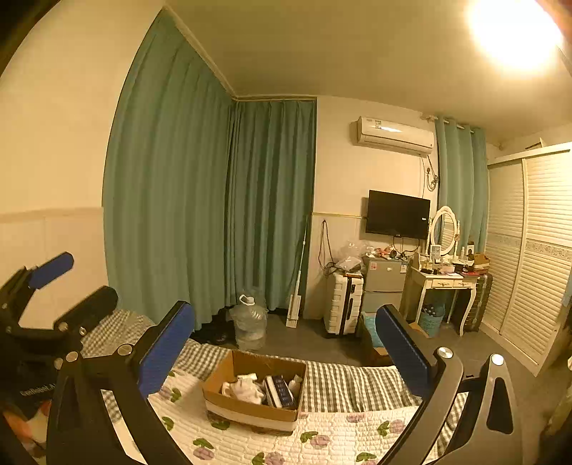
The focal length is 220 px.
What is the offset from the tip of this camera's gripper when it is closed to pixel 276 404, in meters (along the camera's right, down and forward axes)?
(-0.022, 0.328, 0.263)

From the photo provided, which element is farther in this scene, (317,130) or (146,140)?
(317,130)

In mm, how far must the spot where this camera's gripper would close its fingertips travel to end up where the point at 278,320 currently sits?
2266

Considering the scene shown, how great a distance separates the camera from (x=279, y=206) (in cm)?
221.1

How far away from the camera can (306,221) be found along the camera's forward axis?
2.22 meters

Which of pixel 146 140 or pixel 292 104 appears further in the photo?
pixel 292 104

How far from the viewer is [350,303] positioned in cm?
181.0

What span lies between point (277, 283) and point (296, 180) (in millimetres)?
1089

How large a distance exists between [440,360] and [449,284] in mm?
2219

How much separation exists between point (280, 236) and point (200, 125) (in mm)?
1322

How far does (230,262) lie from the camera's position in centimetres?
227.9

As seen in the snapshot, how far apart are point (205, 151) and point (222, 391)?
175.3cm

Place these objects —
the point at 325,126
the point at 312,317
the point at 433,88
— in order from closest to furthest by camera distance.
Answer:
1. the point at 433,88
2. the point at 325,126
3. the point at 312,317

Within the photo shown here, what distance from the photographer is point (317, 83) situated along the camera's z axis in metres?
1.78

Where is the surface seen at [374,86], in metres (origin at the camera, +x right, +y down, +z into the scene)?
(0.870, -1.507, 1.647)

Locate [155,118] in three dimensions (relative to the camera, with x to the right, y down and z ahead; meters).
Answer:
(-0.774, -0.726, 0.998)

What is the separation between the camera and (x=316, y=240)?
86.88 inches

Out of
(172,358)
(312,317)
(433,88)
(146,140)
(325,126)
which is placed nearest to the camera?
(172,358)

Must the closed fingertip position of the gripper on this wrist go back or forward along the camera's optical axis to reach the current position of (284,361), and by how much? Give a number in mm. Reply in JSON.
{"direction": "forward", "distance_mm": 400}

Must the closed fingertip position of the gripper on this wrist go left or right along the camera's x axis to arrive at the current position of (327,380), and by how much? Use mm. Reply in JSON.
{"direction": "right", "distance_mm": 125}

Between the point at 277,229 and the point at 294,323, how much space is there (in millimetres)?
975

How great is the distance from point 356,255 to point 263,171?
1266mm

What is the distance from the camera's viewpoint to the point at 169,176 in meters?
1.26

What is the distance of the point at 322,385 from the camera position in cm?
54.1

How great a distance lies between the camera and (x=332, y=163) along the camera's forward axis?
211.0 cm

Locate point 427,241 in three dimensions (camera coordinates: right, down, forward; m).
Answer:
(1.474, 0.016, 1.965)

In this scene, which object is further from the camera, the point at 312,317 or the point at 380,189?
the point at 312,317
